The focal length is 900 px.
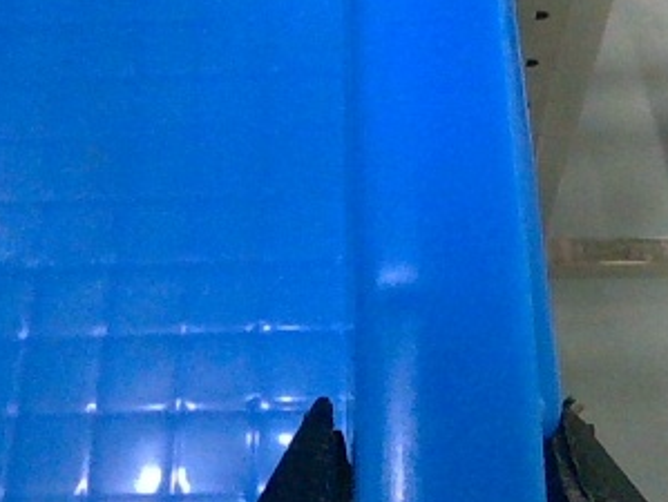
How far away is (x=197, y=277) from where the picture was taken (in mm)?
244

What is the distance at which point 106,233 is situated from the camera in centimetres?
25.4

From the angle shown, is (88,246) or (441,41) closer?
(441,41)

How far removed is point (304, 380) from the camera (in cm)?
22.9

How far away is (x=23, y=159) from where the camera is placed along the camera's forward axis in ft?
0.865

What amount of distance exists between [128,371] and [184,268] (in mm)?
31

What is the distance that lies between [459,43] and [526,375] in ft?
0.109

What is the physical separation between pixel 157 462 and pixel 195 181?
7.9cm

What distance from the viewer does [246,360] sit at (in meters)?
0.232

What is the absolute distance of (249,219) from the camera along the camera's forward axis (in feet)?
0.818

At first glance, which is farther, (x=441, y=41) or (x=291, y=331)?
(x=291, y=331)

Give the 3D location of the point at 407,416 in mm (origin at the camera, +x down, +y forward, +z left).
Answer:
(14, 77, -6)

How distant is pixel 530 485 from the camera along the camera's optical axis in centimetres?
7.5

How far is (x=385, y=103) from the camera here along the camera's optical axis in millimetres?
86

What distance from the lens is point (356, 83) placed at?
8.8cm

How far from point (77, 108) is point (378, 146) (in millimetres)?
204

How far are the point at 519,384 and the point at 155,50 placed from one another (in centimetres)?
22.0

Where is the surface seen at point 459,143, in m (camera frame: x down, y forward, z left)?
(-0.010, 0.084, -0.012)

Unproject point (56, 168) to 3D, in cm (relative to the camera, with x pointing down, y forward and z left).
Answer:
(-2.4, 26.3, 8.1)

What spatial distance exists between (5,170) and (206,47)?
6.9 cm

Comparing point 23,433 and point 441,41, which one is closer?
point 441,41
